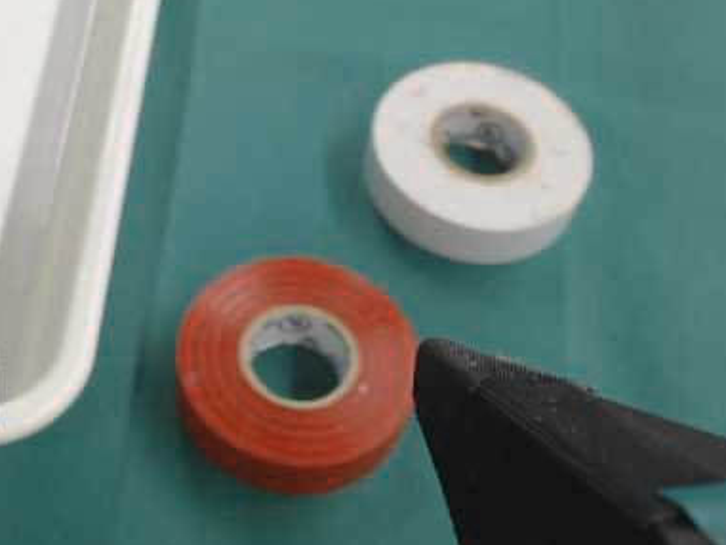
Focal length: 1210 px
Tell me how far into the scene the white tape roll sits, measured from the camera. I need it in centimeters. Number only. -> 43.2
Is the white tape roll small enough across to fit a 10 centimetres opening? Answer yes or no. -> Yes.
